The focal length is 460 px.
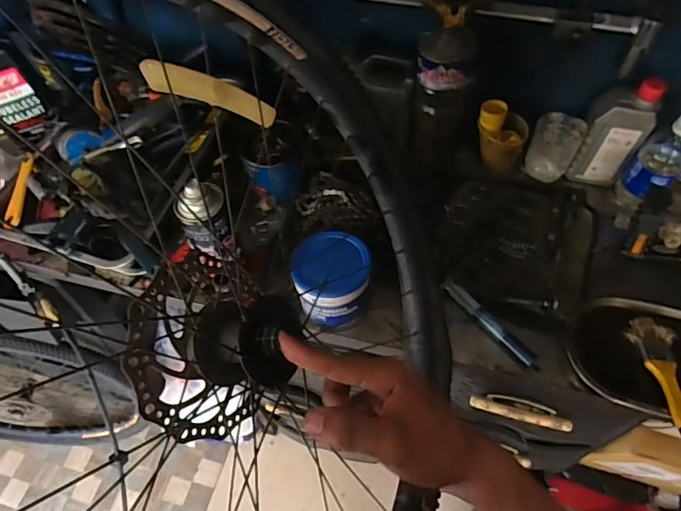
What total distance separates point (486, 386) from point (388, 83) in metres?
0.482

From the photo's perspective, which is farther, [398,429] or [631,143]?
[631,143]

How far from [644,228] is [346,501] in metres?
1.103

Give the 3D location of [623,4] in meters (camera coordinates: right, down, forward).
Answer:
(0.351, -0.312, 0.577)

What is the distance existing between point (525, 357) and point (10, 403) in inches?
48.39

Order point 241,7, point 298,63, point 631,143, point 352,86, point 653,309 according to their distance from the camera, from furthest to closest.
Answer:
1. point 631,143
2. point 653,309
3. point 352,86
4. point 298,63
5. point 241,7

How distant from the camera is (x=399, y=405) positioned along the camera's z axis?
30.4 centimetres

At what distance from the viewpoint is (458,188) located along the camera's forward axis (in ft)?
2.502

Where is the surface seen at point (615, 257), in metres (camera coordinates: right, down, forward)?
(0.404, 0.003, 0.681)

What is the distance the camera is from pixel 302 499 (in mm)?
1277

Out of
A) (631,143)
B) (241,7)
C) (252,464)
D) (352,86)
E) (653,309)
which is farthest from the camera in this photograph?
(252,464)

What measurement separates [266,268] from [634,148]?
576mm

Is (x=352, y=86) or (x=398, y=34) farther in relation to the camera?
(x=398, y=34)

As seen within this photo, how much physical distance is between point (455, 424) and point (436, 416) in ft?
0.047

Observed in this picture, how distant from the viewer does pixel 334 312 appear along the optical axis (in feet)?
2.003

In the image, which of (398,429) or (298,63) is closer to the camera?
(398,429)

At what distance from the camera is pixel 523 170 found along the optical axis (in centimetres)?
78.1

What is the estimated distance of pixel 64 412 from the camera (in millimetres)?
1373

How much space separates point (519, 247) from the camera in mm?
698

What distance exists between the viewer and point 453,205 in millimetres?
748

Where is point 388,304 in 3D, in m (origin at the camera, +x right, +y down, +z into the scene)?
(0.069, 0.070, 0.661)

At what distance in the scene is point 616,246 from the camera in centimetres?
68.9

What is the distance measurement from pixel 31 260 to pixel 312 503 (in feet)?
3.129
